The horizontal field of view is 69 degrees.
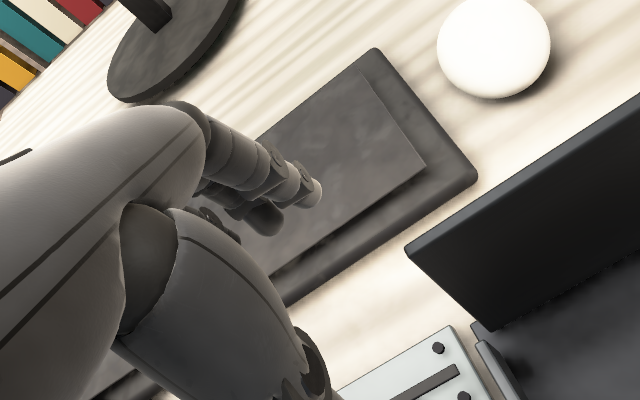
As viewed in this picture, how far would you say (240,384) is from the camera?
0.303 feet

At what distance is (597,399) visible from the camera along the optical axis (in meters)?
0.27

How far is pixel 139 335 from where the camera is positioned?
0.270 feet

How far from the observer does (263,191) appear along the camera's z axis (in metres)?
0.18

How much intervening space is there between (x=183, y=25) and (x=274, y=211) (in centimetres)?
66.7

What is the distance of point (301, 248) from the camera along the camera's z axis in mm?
417

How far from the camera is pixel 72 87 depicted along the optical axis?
1.07 m

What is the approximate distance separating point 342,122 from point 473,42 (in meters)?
0.14

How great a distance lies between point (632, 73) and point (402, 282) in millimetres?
237

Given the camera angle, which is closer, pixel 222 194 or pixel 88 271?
pixel 88 271

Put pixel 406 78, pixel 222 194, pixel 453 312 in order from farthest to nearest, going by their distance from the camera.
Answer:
pixel 406 78 → pixel 453 312 → pixel 222 194

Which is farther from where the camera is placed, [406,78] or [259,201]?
[406,78]

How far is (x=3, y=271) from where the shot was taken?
59mm

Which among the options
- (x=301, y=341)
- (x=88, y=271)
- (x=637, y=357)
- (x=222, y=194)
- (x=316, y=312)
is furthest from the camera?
(x=316, y=312)

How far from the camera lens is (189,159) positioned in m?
0.11

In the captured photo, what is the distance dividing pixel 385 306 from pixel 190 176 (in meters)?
0.29

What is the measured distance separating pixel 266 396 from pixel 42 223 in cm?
5.5

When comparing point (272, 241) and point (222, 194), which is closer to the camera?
point (222, 194)

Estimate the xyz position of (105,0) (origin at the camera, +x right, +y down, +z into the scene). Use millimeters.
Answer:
(-937, -871, 2044)

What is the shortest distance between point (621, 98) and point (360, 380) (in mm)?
287

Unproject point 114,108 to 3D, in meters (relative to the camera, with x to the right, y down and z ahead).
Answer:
(-0.385, -0.171, 0.877)

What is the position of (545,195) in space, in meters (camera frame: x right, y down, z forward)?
(0.105, -0.002, 0.217)

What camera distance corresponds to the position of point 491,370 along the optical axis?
0.28 m
